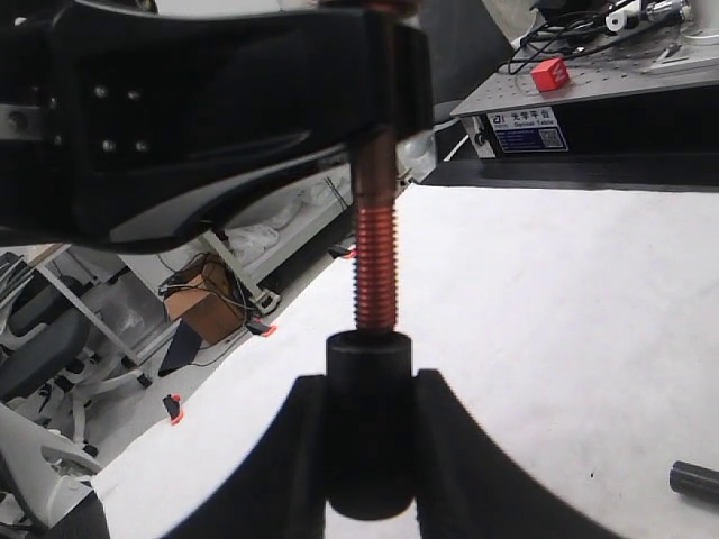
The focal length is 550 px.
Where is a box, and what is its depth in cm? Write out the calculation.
Position in the image: (200, 303)
Endpoints: (184, 271), (224, 337)
Size in the image = sqrt((224 - 184)^2 + (337 - 271)^2) = 77 px
True size: about 36.1 cm
Depth = focal length * true size / size in the image = 550 * 36.1 / 77 = 257.9 cm
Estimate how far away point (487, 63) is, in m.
1.68
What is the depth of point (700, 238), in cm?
47.2
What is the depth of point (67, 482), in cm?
101.8
